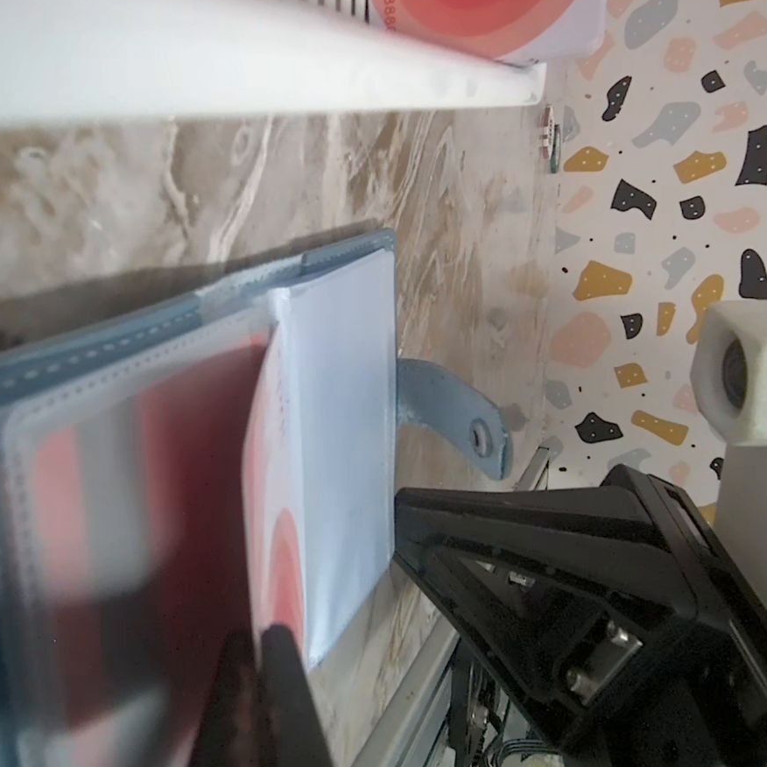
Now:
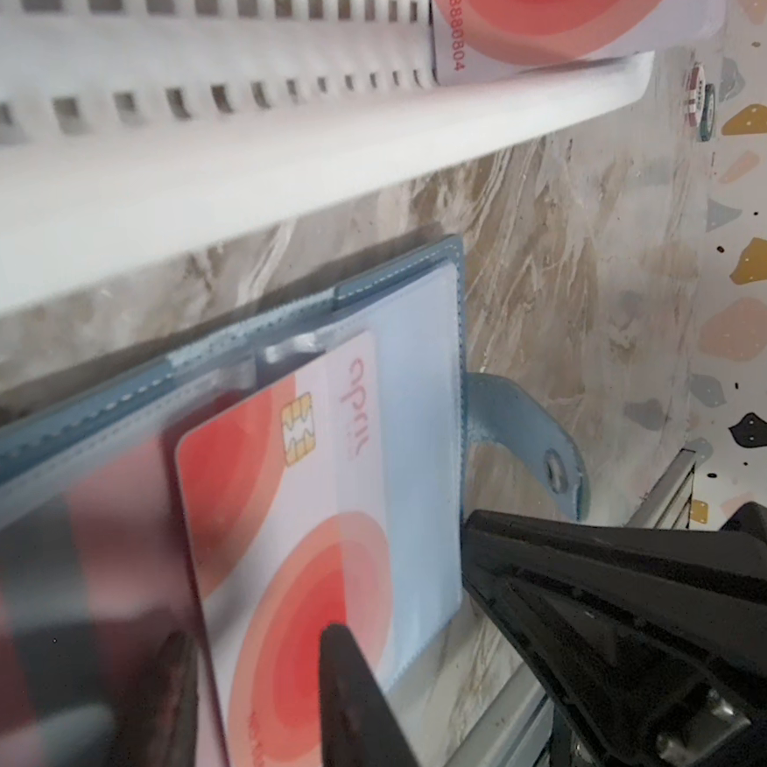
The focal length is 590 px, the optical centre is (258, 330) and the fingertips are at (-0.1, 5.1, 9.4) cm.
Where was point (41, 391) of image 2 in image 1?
[36, 321]
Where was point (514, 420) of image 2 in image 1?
[438, 397]
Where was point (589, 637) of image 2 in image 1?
[501, 595]
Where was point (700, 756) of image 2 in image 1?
[602, 683]
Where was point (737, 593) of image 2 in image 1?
[622, 536]
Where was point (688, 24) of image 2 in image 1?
[580, 38]
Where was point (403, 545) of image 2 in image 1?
[340, 524]
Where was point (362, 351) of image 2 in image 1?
[318, 312]
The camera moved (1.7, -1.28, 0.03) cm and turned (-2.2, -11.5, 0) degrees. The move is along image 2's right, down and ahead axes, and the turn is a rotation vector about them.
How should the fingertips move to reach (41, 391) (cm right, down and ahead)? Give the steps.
In image 1: (36, 321)
Lens distortion: small
Corrected for the turn = (36, 321) rotated by (2.2, 11.5, 0) degrees = (163, 299)
Parallax in x = 163 - 41 = 122 px
Pixels from centre = 163 - 258 = -95 px
Depth = (focal length * move right - pixels from centre * move ahead) / parallax = (590 * 1.7 - (-95) * 0.03) / 122 = (1003 - (-2.85)) / 122 = 1005.85 / 122 = 8.2 cm
Right of the camera = (x - centre x) * depth / focal length = (41 - 258) * 8.2 / 590 = -3.0 cm
Down from the camera = (y - centre y) * depth / focal length = (391 - 330) * 8.2 / 590 = 0.8 cm
From the fingertips = (right, down, depth) - fingertips = (-3.0, 0.8, 8.2) - (-0.1, 5.1, 9.4) = (-2.9, -4.3, -1.2) cm
Would closing now pinch that exact spot? no
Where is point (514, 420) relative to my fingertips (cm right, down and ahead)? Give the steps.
In image 1: (438, 397)
Lens distortion: small
Corrected for the turn = (438, 397) rotated by (2.2, 11.5, 0) degrees = (577, 379)
Parallax in x = 577 - 514 = 63 px
Pixels from centre = 577 - 258 = 319 px
Depth = (focal length * move right - pixels from centre * move ahead) / parallax = (590 * 1.7 - 319 * 0.03) / 63 = (1003 - 9.57) / 63 = 993.43 / 63 = 15.8 cm
Right of the camera: about 6.8 cm
Down from the camera: about 2.2 cm
From the fingertips = (right, down, depth) - fingertips = (6.8, 2.2, 15.8) - (-0.1, 5.1, 9.4) = (6.9, -2.9, 6.4) cm
Would closing now pinch that exact spot? no
